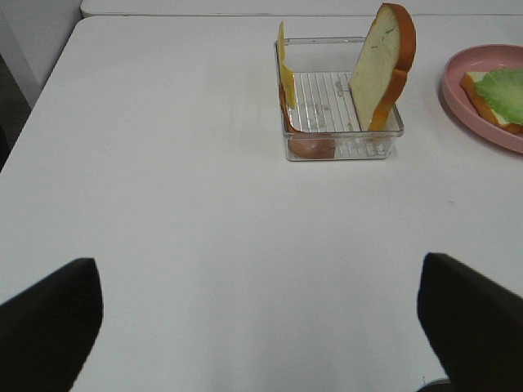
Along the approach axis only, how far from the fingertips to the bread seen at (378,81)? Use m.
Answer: 0.368 meters forward.
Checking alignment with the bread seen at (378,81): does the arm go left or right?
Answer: That's right.
